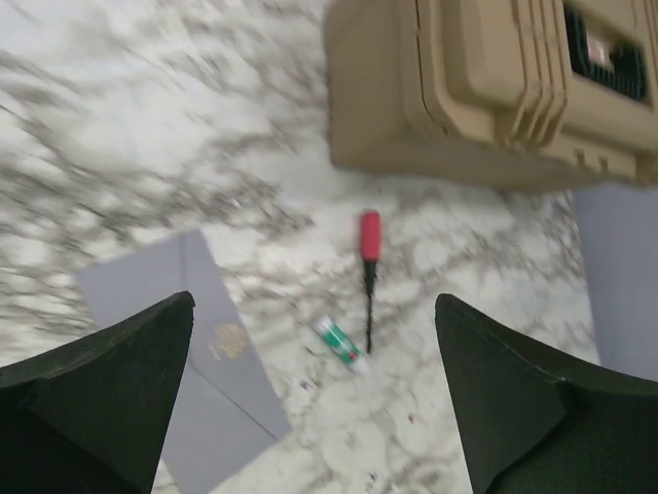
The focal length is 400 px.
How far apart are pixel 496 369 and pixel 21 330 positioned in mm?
342

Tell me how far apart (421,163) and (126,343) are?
1.329ft

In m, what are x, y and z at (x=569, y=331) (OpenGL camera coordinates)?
(0.404, -0.136, -0.682)

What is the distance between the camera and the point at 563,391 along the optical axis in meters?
0.069

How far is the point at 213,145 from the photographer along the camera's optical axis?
39.7 centimetres

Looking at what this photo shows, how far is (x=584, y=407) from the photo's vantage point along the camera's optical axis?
0.063 m

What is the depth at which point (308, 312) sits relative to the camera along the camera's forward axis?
16.86 inches

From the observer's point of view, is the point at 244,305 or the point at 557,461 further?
the point at 244,305

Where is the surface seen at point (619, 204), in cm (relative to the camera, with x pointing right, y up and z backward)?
(50.7, 8.4, -70.5)

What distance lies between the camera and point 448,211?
56.2 centimetres

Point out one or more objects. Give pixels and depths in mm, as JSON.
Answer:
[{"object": "envelope", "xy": [221, 360], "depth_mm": 374}]

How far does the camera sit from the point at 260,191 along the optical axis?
1.369 feet

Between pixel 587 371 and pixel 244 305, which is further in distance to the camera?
pixel 244 305

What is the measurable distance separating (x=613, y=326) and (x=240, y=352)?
0.687 meters

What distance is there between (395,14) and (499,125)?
0.458ft

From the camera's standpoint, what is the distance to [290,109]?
448 mm

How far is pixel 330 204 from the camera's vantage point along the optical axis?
46.1 centimetres

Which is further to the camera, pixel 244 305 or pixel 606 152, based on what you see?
pixel 606 152
